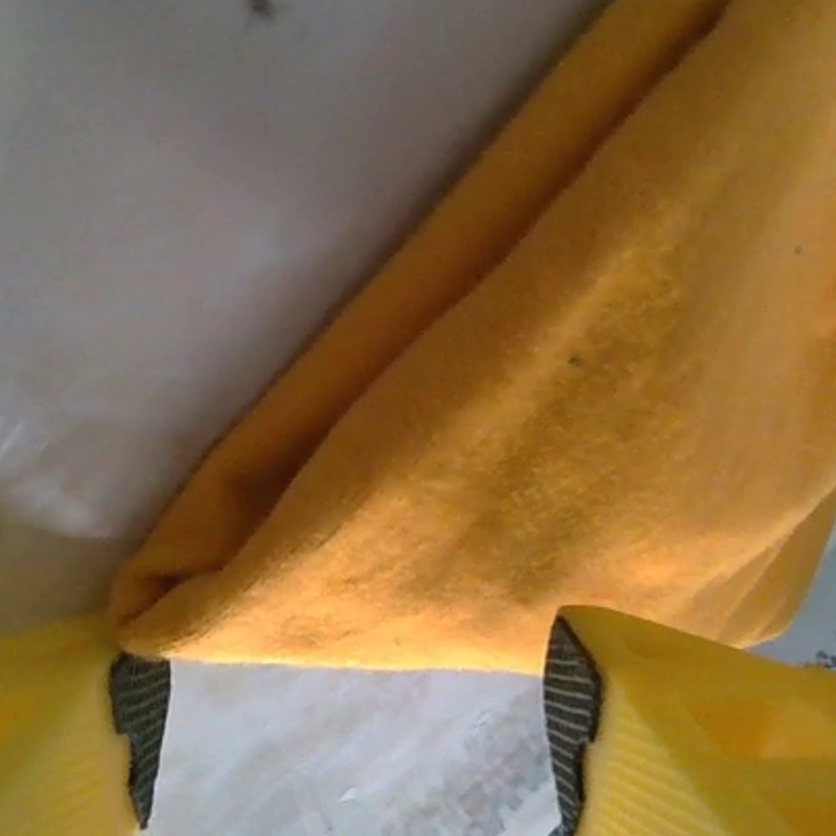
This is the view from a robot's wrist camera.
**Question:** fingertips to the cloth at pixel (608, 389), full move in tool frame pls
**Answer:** right 1.1 in, up 1.1 in, forward 0.4 in

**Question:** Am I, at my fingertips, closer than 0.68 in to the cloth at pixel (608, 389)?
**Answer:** no

